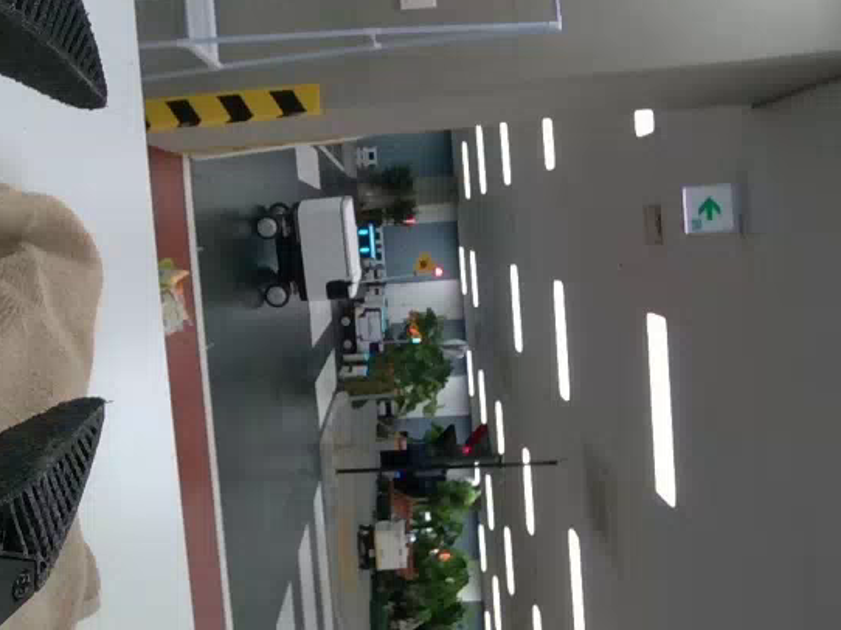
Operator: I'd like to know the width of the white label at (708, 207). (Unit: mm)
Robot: 243 mm
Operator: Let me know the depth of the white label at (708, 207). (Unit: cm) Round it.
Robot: 290 cm
